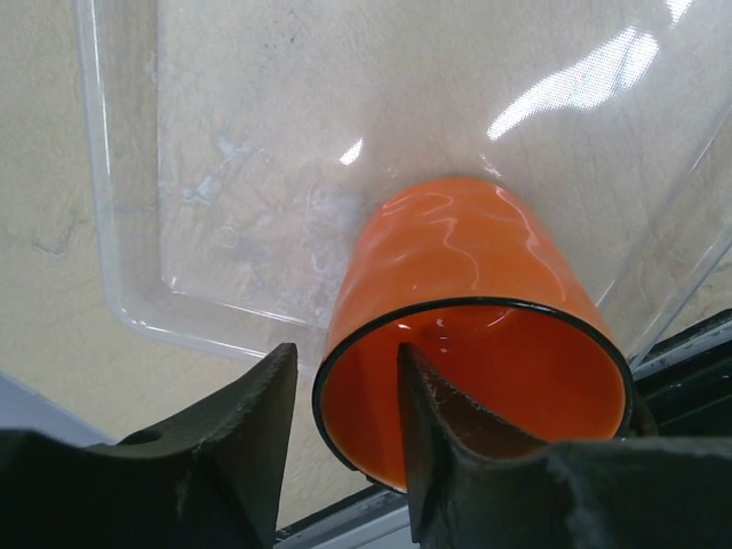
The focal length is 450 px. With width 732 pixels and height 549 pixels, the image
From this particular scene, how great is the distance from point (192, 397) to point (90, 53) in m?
0.183

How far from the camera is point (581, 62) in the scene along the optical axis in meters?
0.154

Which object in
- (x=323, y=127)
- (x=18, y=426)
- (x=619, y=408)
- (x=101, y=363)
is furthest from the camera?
(x=18, y=426)

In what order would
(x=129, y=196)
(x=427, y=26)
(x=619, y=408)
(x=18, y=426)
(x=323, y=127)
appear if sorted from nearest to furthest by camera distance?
(x=619, y=408), (x=427, y=26), (x=323, y=127), (x=129, y=196), (x=18, y=426)

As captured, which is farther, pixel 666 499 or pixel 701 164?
pixel 701 164

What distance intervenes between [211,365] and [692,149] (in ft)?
0.807

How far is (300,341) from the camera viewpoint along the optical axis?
231 mm

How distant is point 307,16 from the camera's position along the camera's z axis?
0.506 ft

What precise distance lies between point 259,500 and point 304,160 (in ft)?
0.427

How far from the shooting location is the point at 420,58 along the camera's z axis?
0.158m

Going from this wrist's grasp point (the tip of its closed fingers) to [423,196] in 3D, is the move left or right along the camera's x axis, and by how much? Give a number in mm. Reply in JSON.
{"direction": "right", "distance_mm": 27}

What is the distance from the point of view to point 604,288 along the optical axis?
0.200 m

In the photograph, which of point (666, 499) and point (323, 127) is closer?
point (666, 499)

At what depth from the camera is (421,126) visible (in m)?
0.170

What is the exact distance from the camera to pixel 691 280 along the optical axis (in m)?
0.194

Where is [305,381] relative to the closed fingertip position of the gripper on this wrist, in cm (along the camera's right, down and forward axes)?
(-2.9, 3.3, 10.0)

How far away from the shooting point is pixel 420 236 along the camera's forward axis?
5.17 inches

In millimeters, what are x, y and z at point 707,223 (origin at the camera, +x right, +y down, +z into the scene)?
(137, -22, 180)

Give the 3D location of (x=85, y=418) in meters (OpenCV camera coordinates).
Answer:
(-0.184, 0.090, 0.283)

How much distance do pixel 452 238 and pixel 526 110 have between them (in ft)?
0.240

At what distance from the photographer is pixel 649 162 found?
0.170 metres

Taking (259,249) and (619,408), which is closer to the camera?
(619,408)

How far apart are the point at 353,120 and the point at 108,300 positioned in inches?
6.29

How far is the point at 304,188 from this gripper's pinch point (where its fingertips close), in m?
0.077

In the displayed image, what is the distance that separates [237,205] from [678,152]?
0.584 ft

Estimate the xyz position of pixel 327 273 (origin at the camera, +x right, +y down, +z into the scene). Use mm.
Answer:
(-21, -2, 209)

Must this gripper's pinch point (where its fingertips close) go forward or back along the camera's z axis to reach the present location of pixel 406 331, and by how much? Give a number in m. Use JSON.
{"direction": "forward", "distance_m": 0.057}
